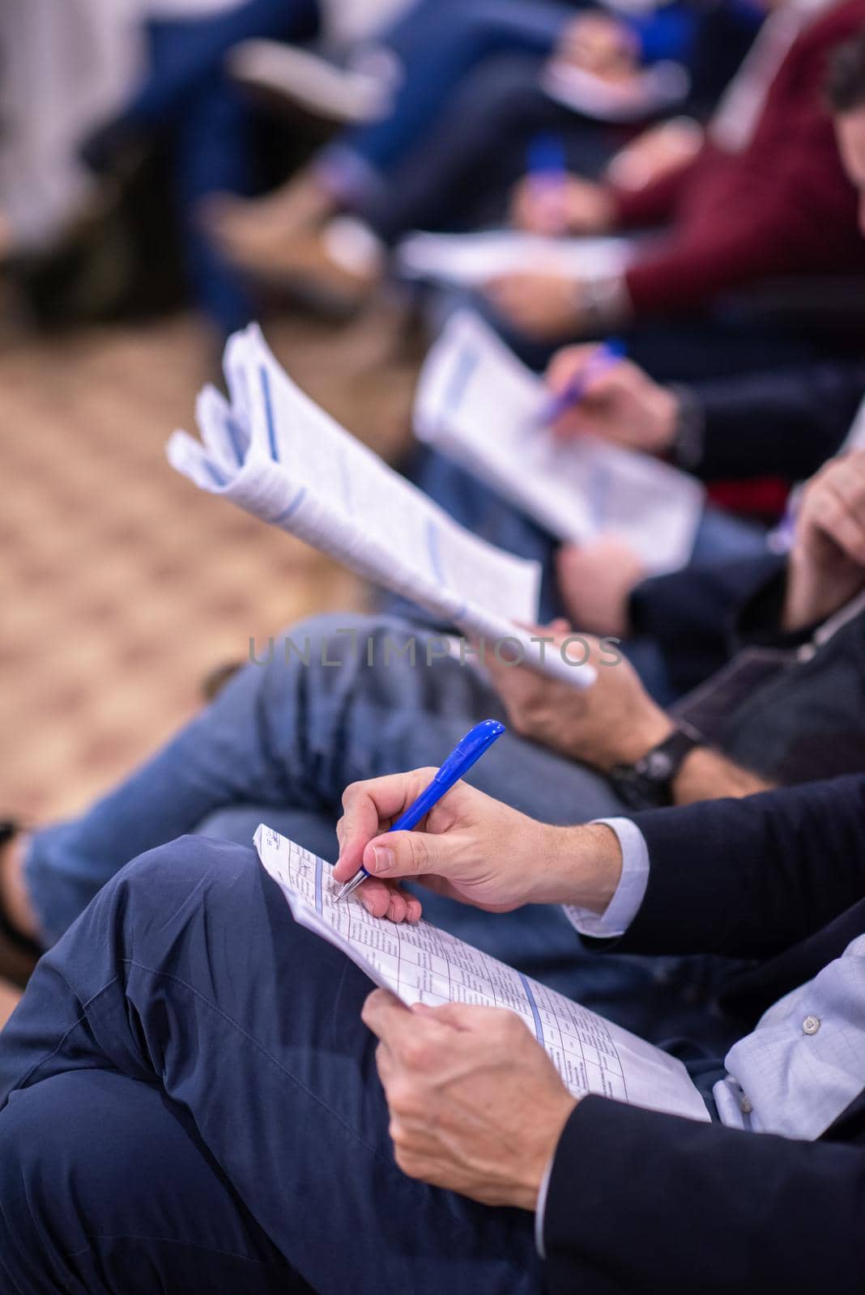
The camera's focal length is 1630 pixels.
Depth-wise, of the blue ballpoint pen at (441, 783) and the surface at (114, 840), the nearer is the blue ballpoint pen at (441, 783).
The z-distance from the camera to the printed document at (480, 984) is eighty-four centimetres.
In camera coordinates, the black wristwatch at (655, 770) has a depth of one hundred three centimetres.
The camera is separated from the light blue shirt cuff at (624, 887) by ninety centimetres.
The picture puts the surface at (750, 846) at a depth of ninety-three centimetres.
